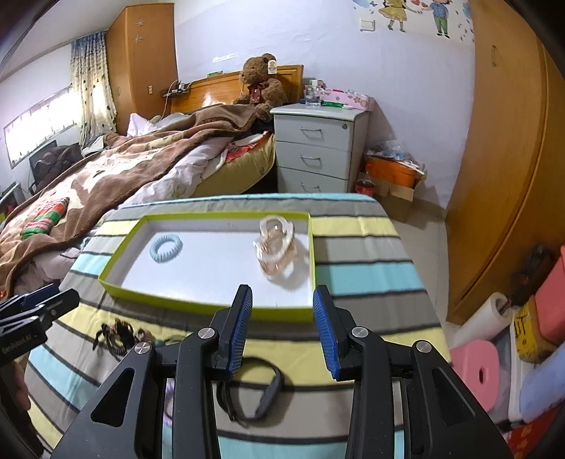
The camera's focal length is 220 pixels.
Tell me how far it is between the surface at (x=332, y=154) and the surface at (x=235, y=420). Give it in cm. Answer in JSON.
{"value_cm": 97.7}
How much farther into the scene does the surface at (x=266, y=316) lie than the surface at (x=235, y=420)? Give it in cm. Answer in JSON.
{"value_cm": 6.9}
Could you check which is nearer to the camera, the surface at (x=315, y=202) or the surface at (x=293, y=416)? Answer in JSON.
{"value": "surface at (x=293, y=416)"}
